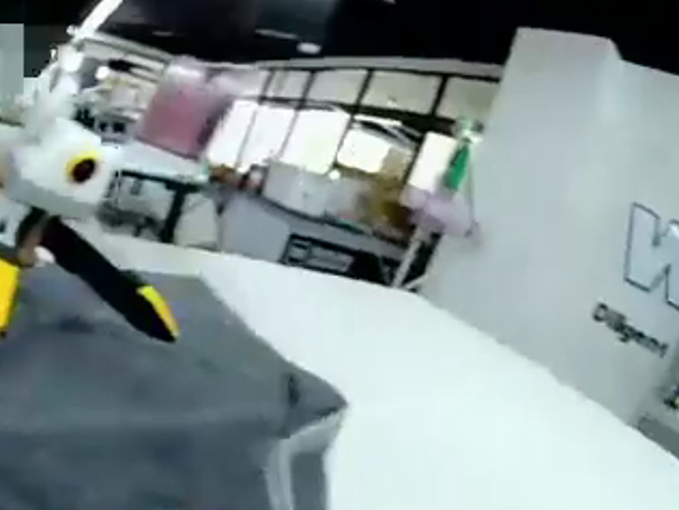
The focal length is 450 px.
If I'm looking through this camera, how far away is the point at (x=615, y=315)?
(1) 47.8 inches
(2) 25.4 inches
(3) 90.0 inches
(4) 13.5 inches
(3) 90.0 inches

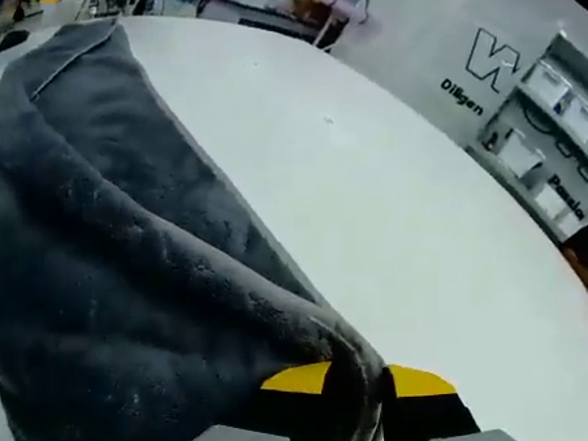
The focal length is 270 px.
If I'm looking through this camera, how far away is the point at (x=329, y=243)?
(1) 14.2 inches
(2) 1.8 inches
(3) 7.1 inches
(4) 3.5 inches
(3) 7.1 inches

